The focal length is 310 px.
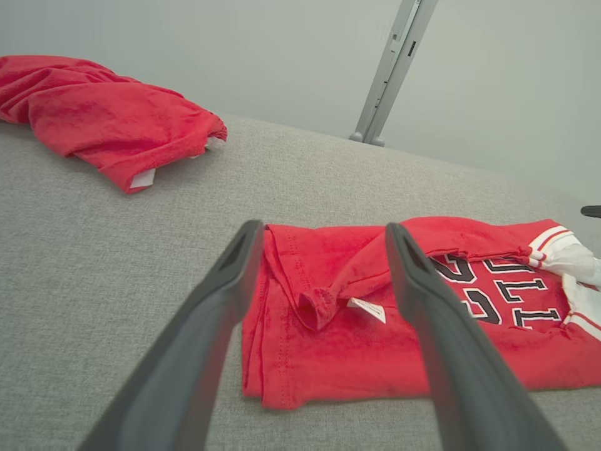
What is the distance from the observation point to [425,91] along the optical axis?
0.80 meters

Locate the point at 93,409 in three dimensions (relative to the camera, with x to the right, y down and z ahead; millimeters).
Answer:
(-113, 101, 168)

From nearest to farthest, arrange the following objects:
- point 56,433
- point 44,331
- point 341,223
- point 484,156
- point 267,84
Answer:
point 56,433, point 44,331, point 341,223, point 267,84, point 484,156

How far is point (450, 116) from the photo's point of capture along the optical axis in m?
0.85

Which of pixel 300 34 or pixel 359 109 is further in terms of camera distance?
pixel 359 109

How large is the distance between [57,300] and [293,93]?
0.73 metres

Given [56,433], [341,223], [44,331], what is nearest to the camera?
[56,433]

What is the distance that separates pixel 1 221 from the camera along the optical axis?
0.754 ft

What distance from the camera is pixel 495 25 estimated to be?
0.70m

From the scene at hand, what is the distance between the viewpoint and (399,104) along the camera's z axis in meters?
0.83

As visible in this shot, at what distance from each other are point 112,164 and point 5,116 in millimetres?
141

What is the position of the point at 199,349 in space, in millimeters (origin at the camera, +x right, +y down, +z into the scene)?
(-21, 26, 65)

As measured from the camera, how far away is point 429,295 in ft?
0.25

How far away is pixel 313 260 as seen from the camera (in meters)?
0.25

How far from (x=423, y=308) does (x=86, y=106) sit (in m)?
0.32

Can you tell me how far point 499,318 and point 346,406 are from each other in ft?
0.55

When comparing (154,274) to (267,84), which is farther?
(267,84)

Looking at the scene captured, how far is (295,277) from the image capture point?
23.4 cm

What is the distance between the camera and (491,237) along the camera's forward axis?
316 millimetres

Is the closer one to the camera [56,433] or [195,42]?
[56,433]

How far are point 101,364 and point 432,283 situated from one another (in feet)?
0.64

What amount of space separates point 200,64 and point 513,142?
3.075ft

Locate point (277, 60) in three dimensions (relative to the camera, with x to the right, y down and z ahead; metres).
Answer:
(-0.056, -0.408, 0.736)
